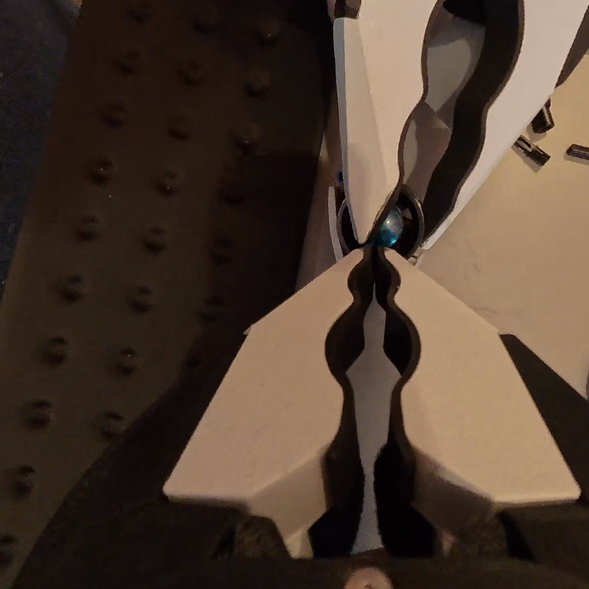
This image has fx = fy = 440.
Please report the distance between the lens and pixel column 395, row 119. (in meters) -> 0.118 m
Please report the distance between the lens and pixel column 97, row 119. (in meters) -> 0.176 m
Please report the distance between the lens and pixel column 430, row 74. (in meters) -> 0.161 m
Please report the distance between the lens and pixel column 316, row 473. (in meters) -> 0.069 m
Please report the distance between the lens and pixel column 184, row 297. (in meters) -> 0.163 m
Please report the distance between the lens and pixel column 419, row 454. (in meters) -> 0.067 m
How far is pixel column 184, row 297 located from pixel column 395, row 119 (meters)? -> 0.093 m
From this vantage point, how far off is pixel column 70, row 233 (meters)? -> 0.171 m
